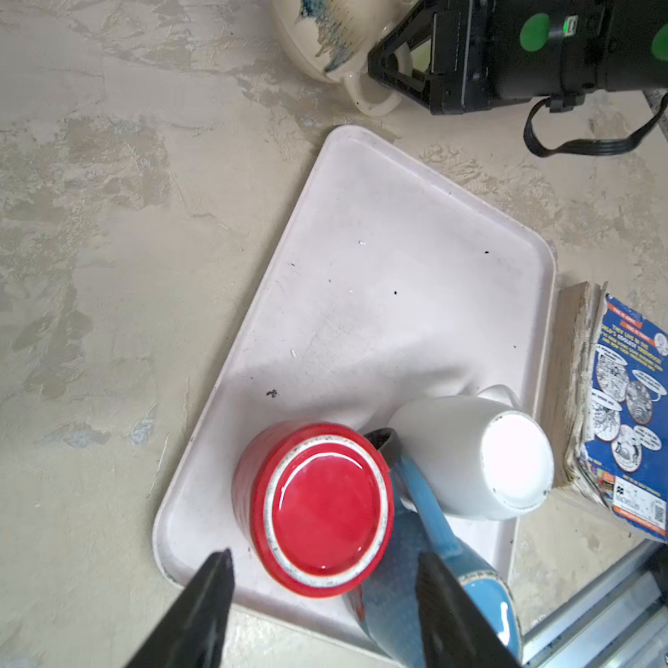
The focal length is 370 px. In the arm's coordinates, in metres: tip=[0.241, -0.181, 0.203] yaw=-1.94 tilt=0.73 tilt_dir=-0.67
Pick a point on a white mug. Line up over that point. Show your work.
White mug: at (477, 446)
Where the gripper would land: (266, 475)
Gap right in the image ≈ 0.120 m
Gap up in the image ≈ 0.011 m
Image right, in the arm's axes = (cos(yaw), sin(yaw)) = (cos(-1.94), sin(-1.94)) = (-0.361, -0.933)
Image up, in the arm's axes = (-sin(yaw), cos(yaw)) = (0.933, -0.361)
Move = gap right · image right + gap up · image up = 0.120 · (-0.361, -0.933) + 0.011 · (0.933, -0.361) = (-0.033, -0.116) m
Target = tip + move = (0.241, -0.181) + (-0.033, -0.116) = (0.208, -0.297) m
Distance to move = √((-0.033)² + (-0.116)²) = 0.121 m
Lined up already (within 0.02 m)? 0.121 ≥ 0.02, so no
